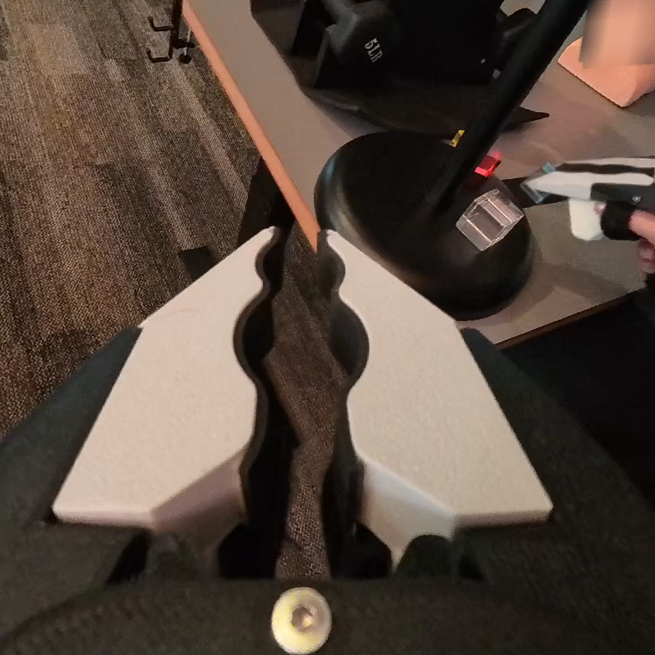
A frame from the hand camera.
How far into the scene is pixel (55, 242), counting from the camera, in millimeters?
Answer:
1159 millimeters
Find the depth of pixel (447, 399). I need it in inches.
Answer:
3.3 inches
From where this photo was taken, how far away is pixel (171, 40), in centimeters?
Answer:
69.8 centimeters
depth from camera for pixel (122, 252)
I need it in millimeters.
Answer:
1200 millimeters
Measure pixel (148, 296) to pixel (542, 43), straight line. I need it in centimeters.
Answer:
101.1 centimeters
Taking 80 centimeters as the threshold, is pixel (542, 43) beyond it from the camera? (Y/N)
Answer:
N
